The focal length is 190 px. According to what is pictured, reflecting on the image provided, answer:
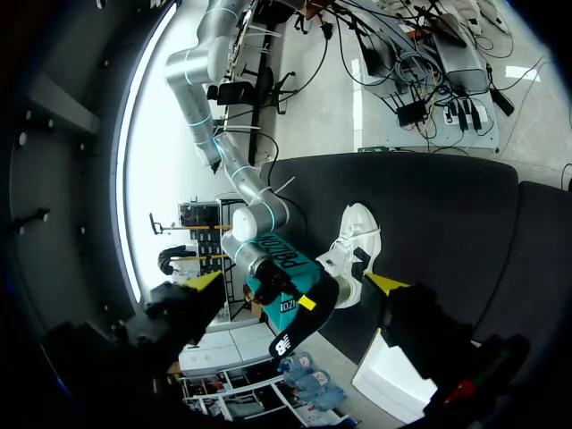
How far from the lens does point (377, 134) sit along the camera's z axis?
1248mm

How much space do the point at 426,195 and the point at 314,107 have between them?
75.26 inches

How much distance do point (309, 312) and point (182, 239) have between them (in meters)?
3.237

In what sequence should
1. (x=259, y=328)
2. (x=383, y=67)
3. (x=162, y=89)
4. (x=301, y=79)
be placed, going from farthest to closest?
(x=259, y=328) → (x=162, y=89) → (x=301, y=79) → (x=383, y=67)

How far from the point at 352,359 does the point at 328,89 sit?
7.067ft

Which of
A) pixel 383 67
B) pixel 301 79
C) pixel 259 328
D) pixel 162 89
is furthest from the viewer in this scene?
pixel 259 328

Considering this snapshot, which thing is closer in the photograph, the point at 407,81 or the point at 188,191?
the point at 407,81

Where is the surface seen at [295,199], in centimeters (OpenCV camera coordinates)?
(2.2, -4.5, 81.1)

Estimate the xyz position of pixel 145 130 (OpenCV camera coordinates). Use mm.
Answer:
(-2469, -1365, 2279)

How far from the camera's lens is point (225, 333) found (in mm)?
2783

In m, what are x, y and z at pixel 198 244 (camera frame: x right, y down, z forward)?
(-1.497, 0.562, 2.798)

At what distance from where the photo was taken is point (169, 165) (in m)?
2.631

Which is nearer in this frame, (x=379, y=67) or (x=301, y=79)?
(x=379, y=67)

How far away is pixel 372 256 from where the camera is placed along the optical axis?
0.441 m

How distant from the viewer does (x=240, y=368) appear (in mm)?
2064

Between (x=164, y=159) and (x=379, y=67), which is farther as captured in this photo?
(x=164, y=159)

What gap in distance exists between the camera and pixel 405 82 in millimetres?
751

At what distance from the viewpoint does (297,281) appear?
61.4cm

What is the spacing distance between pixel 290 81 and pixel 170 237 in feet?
10.527

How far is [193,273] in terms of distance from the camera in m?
3.082

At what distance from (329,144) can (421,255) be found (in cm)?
157.9

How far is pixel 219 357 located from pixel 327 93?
392.3cm

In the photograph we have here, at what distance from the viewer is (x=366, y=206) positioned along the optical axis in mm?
486
